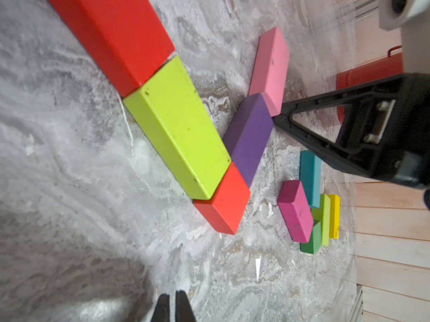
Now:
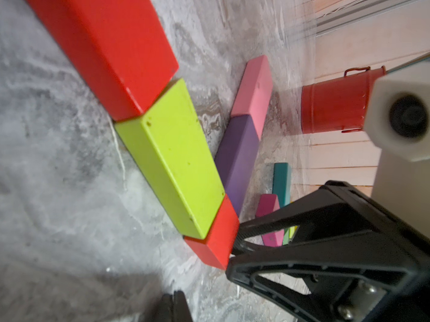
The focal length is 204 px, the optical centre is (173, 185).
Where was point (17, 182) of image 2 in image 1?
[48, 137]
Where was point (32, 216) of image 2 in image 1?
[59, 164]
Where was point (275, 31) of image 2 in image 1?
[295, 17]
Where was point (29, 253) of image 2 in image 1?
[57, 191]
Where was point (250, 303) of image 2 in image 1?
[275, 292]
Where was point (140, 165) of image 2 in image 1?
[147, 133]
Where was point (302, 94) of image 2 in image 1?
[337, 82]
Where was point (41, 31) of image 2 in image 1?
[64, 29]
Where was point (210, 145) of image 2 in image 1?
[217, 125]
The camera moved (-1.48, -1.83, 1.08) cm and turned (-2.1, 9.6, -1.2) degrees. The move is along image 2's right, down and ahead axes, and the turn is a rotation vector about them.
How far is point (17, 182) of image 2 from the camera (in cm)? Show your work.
Match in image 1: (48, 137)
Lens distortion: small
Corrected for the turn = (48, 137) rotated by (2.1, -9.6, 1.2) degrees = (-5, 119)
Shift in y = 119 - 182 = -63 px
Pixels from centre = 119 - 185 = -66 px
Depth = (focal length · move down - pixels from centre · move ahead) / shift = (204 · (-1.83) - (-66) · 1.08) / (-63) = (-373.32 - (-71.28)) / (-63) = -302.04 / (-63) = 4.8 cm
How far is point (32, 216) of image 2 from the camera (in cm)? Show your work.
Match in image 1: (59, 164)
Lens distortion: small
Corrected for the turn = (59, 164) rotated by (2.1, -9.6, 1.2) degrees = (9, 150)
Shift in y = 150 - 216 = -66 px
Pixels from centre = 150 - 185 = -35 px
Depth = (focal length · move down - pixels from centre · move ahead) / shift = (204 · (-1.83) - (-35) · 1.08) / (-66) = (-373.32 - (-37.8)) / (-66) = -335.52 / (-66) = 5.1 cm
